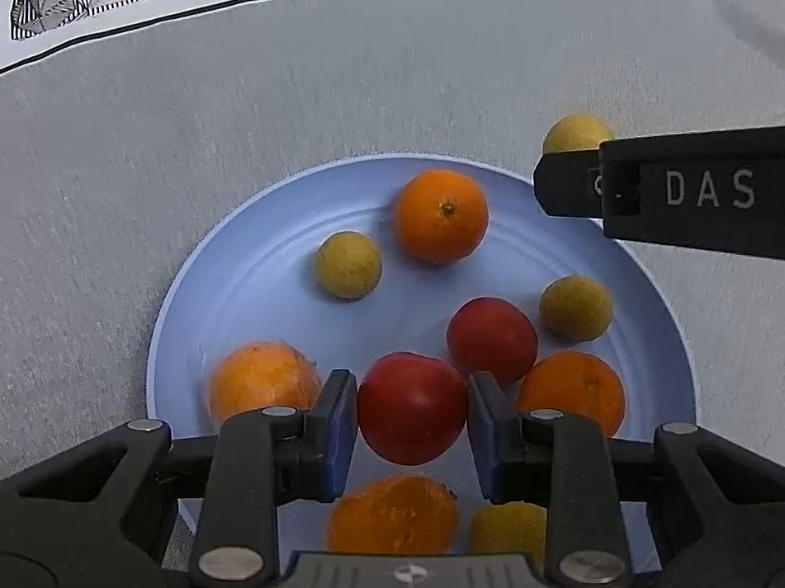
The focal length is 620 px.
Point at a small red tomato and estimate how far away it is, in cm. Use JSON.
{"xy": [489, 335], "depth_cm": 22.0}
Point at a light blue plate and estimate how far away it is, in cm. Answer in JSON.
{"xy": [246, 286], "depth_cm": 23.6}
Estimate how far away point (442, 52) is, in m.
0.35
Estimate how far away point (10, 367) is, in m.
0.20
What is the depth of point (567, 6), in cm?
40.9
